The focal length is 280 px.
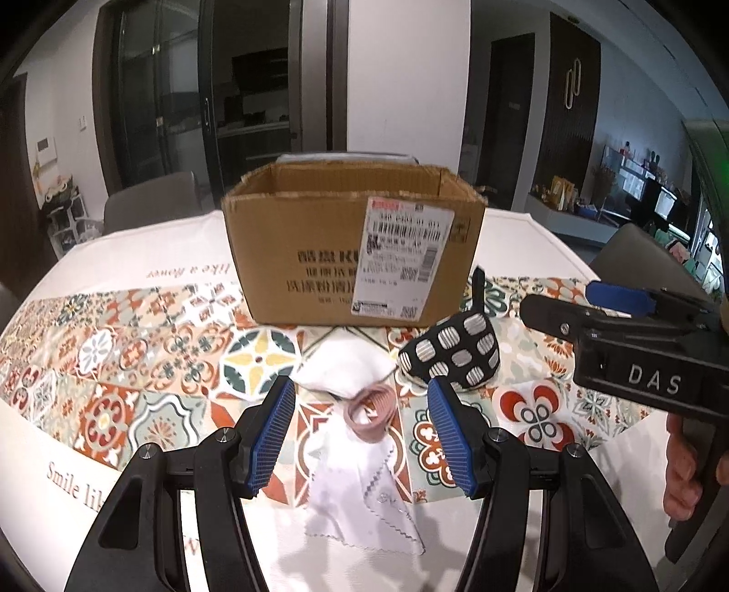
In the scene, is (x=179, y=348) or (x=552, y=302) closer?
(x=552, y=302)

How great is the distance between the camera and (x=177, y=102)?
97.2cm

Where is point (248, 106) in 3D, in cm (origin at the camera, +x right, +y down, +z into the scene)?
(-140.5, -253.8, 260.5)

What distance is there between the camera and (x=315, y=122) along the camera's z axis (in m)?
1.226

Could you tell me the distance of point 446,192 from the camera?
1.001 ft

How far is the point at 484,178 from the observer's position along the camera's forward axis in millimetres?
2956

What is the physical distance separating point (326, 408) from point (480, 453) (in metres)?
0.182

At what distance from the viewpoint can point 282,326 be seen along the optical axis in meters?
0.308

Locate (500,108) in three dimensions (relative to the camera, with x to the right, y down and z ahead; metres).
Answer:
(1.556, -2.263, 2.249)

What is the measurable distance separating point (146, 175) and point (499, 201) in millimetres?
3264

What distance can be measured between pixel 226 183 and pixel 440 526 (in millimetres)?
3670

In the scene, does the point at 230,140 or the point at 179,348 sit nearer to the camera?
the point at 179,348

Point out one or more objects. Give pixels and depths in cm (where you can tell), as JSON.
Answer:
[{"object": "pink hair tie", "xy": [372, 412]}, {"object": "open cardboard box", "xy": [351, 246], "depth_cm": 23.8}, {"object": "white padded cloth", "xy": [337, 369], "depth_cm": 24.0}, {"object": "black-and-white pot holder", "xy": [451, 355], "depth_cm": 23.0}, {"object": "thin white cloth", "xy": [360, 497], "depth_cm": 17.4}]

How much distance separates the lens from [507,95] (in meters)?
2.038

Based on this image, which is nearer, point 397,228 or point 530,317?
point 530,317

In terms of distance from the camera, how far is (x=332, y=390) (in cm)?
21.6

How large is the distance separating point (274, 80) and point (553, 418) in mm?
3766

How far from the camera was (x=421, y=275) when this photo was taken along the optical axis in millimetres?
257
